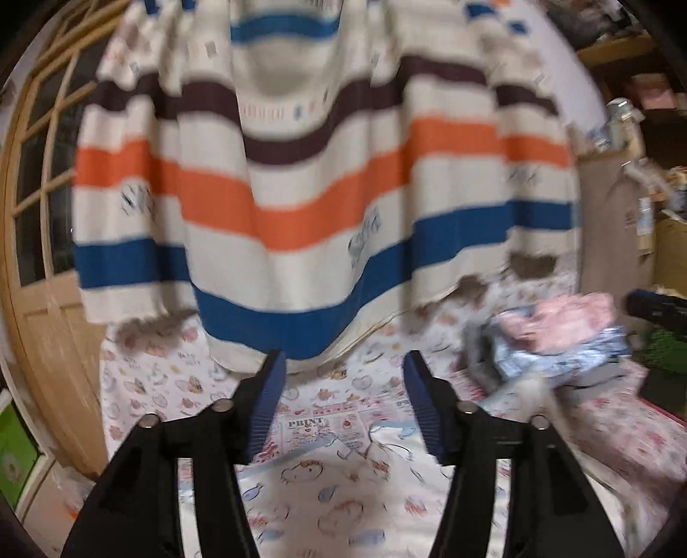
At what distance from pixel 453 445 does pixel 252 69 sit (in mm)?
508

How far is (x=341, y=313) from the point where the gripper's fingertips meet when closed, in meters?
0.198

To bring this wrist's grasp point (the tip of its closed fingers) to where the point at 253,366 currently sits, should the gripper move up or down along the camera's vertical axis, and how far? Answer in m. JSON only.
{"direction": "down", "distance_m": 0.070}

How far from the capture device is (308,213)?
33.1cm

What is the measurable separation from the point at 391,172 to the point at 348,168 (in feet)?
0.389

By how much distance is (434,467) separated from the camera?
0.252 m

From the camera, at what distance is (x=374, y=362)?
0.442m

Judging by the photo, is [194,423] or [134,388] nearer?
[194,423]

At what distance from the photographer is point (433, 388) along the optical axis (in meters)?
0.088

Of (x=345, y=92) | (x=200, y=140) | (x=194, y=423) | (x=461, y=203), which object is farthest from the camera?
(x=461, y=203)

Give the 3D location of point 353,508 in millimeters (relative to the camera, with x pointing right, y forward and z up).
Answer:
(12, 206, -235)

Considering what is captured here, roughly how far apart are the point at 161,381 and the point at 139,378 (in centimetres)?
5.0

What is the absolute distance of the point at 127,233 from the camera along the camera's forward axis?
0.252m

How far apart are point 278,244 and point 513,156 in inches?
19.61

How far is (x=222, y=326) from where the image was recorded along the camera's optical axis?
30.1cm

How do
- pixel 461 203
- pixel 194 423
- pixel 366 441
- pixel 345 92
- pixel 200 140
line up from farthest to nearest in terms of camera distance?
pixel 461 203 → pixel 366 441 → pixel 345 92 → pixel 200 140 → pixel 194 423

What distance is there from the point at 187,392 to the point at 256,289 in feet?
0.894

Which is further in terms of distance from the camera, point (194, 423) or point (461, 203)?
point (461, 203)

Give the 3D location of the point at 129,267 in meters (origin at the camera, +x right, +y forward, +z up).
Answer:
(-0.276, 0.260, 0.025)

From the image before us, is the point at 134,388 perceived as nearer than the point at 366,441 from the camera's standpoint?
No

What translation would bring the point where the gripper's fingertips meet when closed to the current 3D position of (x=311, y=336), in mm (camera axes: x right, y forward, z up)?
(-37, 189, -27)

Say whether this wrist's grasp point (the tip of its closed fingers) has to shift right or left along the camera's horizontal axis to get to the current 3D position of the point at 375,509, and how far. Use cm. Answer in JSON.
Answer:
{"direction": "right", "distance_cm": 3.5}

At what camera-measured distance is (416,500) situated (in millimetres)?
200

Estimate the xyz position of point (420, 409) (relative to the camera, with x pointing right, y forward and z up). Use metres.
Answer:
(0.030, 0.092, -0.048)

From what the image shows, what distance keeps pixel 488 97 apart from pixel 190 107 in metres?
0.462

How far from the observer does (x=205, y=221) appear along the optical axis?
0.852ft

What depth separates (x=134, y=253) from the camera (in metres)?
0.260
